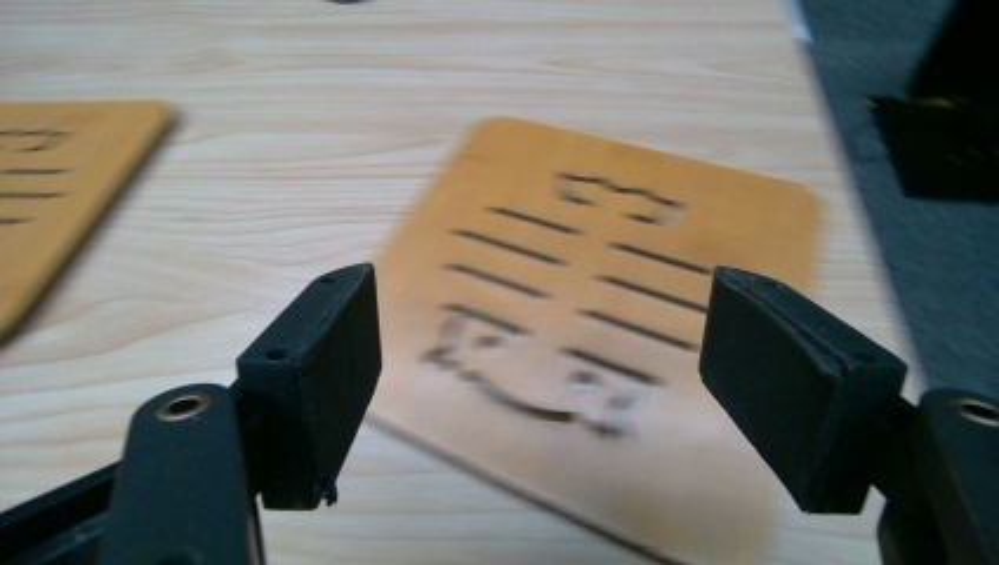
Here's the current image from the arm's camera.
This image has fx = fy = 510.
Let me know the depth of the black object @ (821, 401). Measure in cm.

8.3 centimetres.

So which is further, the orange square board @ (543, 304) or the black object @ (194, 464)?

The orange square board.

